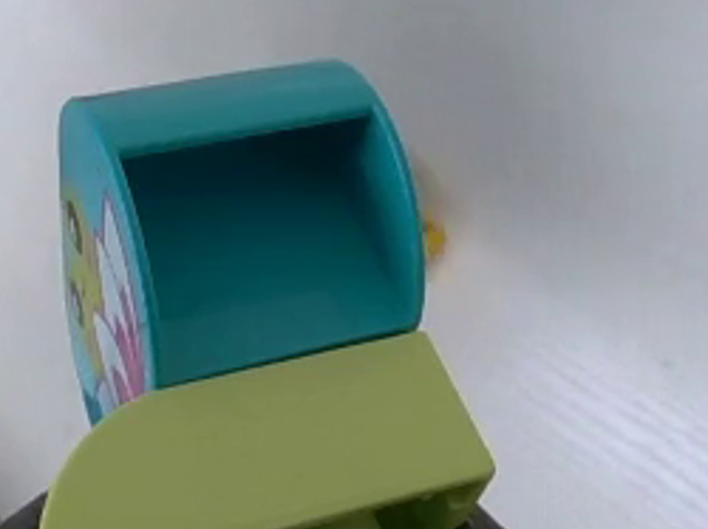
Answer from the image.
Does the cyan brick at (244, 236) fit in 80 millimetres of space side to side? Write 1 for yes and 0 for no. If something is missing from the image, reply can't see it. 1
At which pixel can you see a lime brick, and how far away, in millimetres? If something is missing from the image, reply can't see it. (259, 507), 108 millimetres
